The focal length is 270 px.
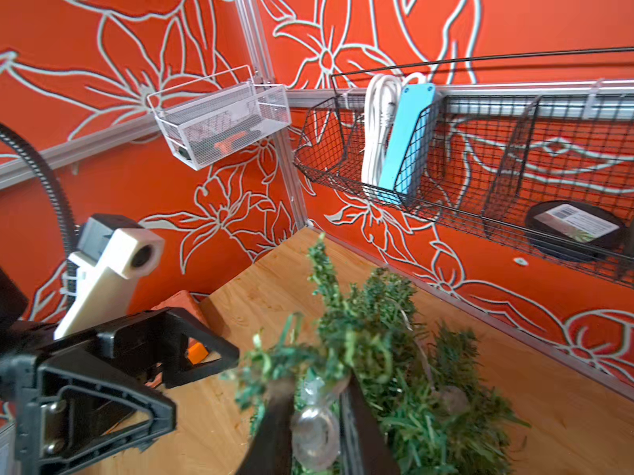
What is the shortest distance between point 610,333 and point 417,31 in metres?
0.53

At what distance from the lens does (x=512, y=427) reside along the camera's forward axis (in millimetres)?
403

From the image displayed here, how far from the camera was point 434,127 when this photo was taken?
0.38 m

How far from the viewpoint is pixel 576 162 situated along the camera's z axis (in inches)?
13.41

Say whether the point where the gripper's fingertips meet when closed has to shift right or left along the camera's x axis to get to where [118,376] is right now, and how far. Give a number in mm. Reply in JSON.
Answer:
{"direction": "left", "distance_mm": 121}

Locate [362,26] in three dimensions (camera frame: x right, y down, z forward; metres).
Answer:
(0.079, -0.342, 0.454)

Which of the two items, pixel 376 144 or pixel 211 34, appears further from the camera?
pixel 211 34

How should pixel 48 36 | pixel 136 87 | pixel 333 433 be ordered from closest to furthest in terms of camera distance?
pixel 333 433, pixel 48 36, pixel 136 87

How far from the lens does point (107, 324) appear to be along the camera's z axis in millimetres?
216

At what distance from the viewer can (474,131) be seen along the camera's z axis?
409 millimetres

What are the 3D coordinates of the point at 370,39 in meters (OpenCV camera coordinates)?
(0.093, -0.322, 0.456)

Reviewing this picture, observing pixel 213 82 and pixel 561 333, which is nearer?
pixel 561 333

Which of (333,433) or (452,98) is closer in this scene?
(333,433)

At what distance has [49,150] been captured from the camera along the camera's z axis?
48.0 centimetres

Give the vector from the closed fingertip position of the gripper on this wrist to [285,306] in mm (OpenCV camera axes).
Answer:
(-79, 112, 573)

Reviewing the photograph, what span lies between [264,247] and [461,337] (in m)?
0.75

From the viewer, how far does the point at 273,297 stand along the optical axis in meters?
0.70

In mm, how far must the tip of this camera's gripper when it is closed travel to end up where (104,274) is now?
193

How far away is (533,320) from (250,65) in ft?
2.70

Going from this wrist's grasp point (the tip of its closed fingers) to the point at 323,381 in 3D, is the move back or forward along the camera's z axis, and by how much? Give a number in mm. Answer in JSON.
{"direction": "back", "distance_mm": 26}

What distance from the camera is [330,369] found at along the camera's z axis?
0.220ft

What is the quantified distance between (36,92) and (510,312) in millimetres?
945

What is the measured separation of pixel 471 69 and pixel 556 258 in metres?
0.26

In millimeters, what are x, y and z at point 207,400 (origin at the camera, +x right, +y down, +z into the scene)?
(-215, 296, 526)

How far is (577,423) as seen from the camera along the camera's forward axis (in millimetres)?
391

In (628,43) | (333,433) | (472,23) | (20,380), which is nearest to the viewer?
(333,433)

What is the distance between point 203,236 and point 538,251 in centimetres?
72.3
